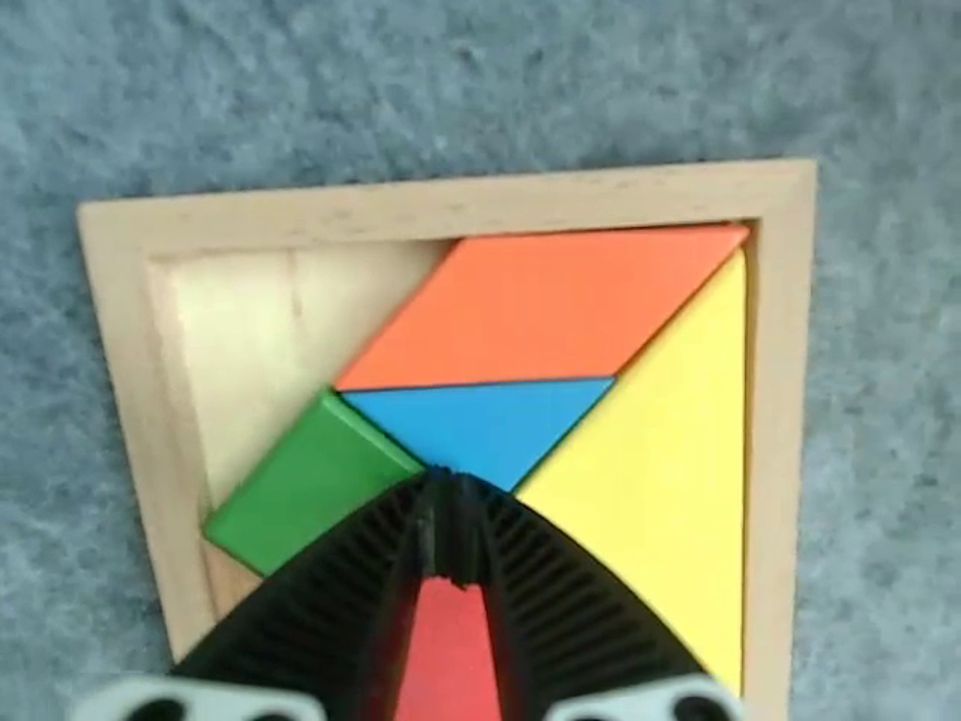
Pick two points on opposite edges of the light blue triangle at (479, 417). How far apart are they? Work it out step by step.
Real size ≈ 1.8 cm
Opposite edges: (478, 383), (483, 478)
Size in pixels = √((483 − 478)² + (478 − 383)²) = 95 px
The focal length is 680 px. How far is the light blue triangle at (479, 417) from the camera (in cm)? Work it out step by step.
Depth = focal length × real size ÷ size in pixels = 680 × 1.8 ÷ 95 = 12.9 cm
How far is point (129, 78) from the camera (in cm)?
11.0
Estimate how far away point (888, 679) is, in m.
0.154
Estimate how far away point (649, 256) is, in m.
0.115
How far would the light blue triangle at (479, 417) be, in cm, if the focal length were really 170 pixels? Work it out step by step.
Depth = focal length × real size ÷ size in pixels = 170 × 1.8 ÷ 95 = 3.2 cm
